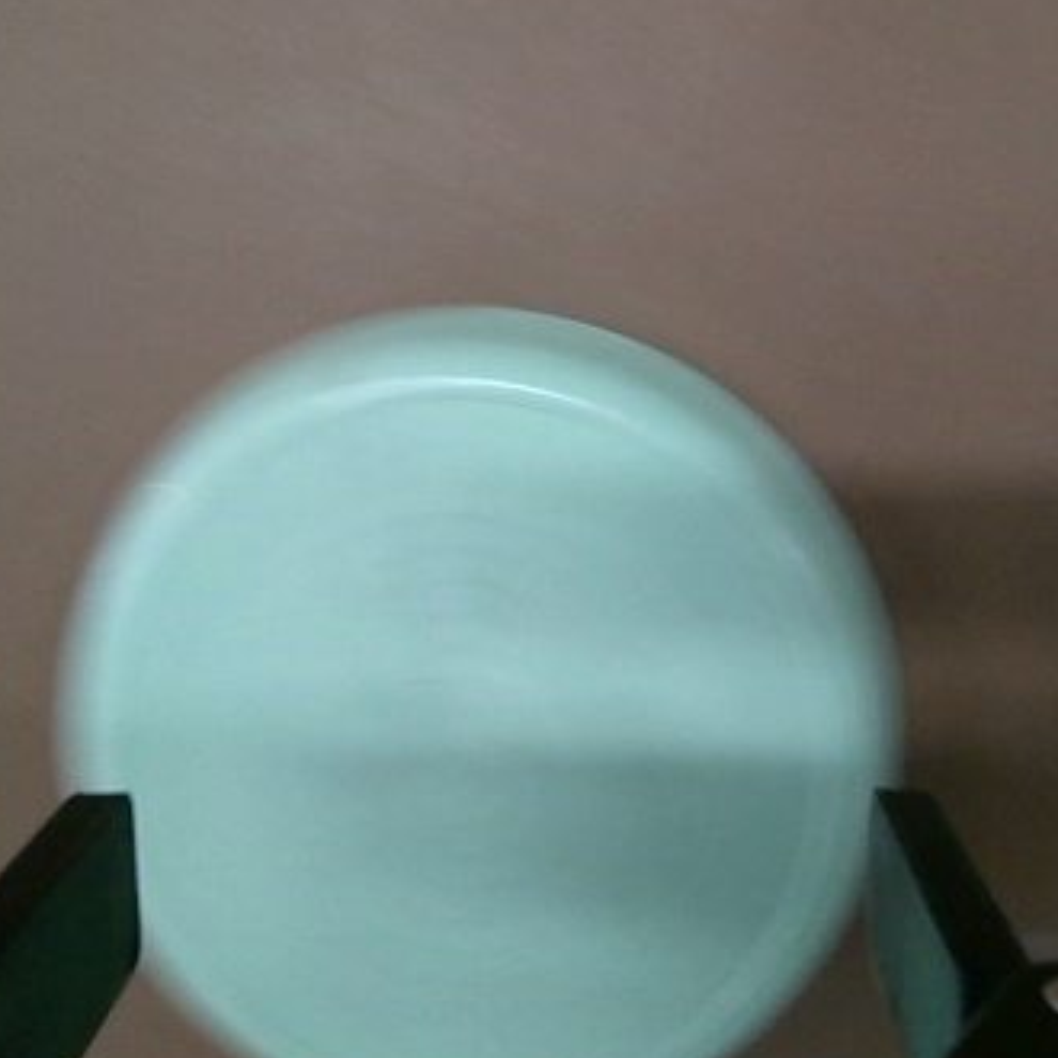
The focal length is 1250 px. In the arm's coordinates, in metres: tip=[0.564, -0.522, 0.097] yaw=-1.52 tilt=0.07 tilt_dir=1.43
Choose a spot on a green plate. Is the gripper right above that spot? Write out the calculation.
Green plate: at (482, 671)
Spot straight below the gripper: (558, 627)
Gap right in the picture ≈ -0.016 m
Gap up in the picture ≈ -0.009 m
Picture right, in the arm's axes = (cos(yaw), sin(yaw)) = (cos(-1.52), sin(-1.52)) = (0.051, -0.999)
Picture up, in the arm's axes = (-sin(yaw), cos(yaw)) = (0.999, 0.051)
Move = gap right · picture right + gap up · picture up = -0.016 · (0.051, -0.999) + (-0.009) · (0.999, 0.051) = (-0.010, 0.016) m
Goal = tip + move = (0.564, -0.522) + (-0.010, 0.016) = (0.554, -0.506) m
Distance to move = √((-0.010)² + 0.016²) = 0.019 m
Lined up (within 0.02 m)? 0.019 < 0.02, so yes
